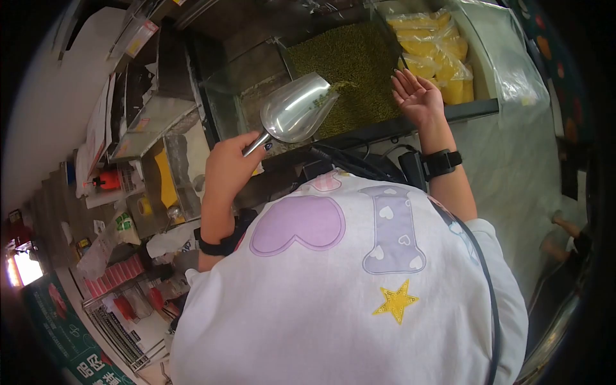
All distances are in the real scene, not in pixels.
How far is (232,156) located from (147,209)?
91.2cm

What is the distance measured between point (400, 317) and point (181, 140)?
3.115 feet

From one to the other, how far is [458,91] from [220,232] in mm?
679

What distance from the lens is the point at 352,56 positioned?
1.443 feet

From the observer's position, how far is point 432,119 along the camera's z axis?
0.810ft

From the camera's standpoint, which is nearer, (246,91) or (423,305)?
(423,305)

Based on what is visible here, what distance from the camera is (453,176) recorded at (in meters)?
0.231

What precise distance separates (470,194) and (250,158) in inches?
13.52

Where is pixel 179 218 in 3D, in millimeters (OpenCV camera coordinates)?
(-571, 116, 803)

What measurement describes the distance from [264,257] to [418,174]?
25.8 cm

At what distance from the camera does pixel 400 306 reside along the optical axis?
116 mm

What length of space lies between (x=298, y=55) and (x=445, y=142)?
1.514 feet

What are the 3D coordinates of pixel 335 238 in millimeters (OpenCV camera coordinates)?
(27, 35, 148)

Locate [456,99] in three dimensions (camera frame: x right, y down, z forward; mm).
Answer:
(463, -279, 394)

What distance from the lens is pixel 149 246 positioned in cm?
126.6

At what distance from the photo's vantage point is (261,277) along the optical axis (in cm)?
14.0

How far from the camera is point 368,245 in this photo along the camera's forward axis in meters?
0.141

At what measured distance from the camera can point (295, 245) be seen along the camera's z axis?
0.150 metres

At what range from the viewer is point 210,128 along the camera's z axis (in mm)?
537
